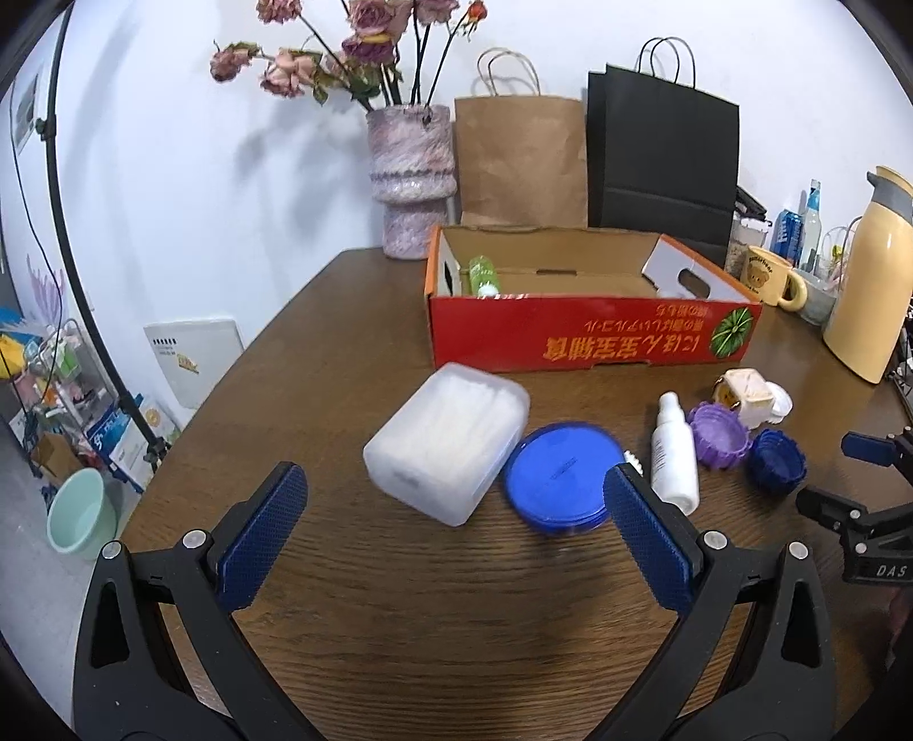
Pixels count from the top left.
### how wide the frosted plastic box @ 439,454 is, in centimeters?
About 6.3cm across.

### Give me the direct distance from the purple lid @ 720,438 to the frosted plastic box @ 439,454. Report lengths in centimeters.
Looks like 19.3cm.

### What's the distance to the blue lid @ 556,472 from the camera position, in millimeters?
About 170mm.

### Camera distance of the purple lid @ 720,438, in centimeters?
It's roughly 18.8cm from the lens.

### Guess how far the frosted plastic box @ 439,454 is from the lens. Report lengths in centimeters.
Approximately 16.8cm.

